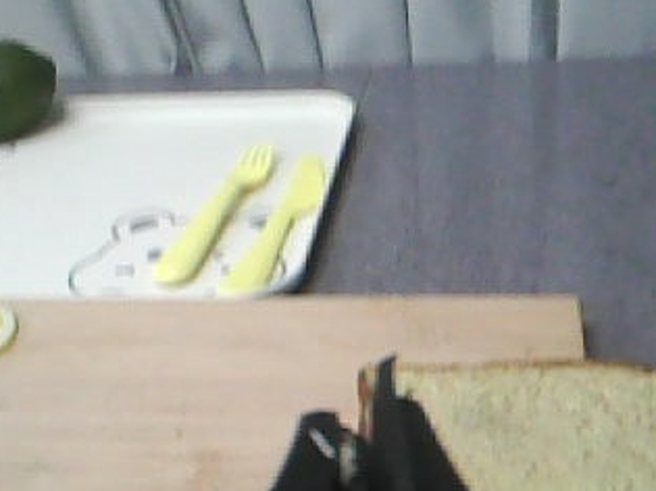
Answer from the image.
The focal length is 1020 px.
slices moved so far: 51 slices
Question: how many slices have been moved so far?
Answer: 51 slices

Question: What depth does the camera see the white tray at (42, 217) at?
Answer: 60.7 cm.

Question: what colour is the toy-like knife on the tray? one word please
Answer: yellow

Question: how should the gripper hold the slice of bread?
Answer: gently, so it doesn't get squashed

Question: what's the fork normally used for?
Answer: picking up food to eat

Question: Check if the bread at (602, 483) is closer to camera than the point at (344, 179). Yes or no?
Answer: Yes.

